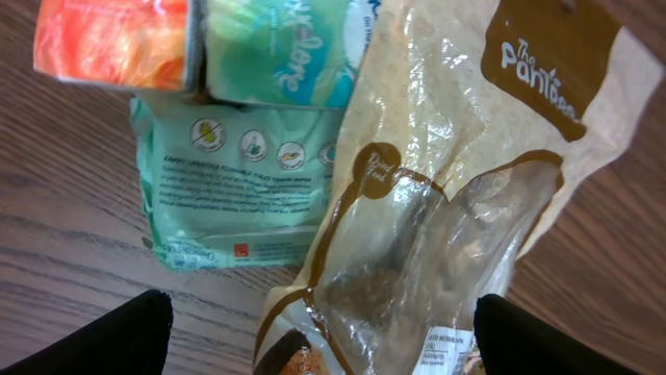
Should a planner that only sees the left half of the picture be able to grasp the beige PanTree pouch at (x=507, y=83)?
no

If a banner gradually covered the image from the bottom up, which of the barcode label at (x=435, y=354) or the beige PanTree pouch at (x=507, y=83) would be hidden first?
the barcode label

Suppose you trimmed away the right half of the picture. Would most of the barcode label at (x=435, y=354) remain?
no

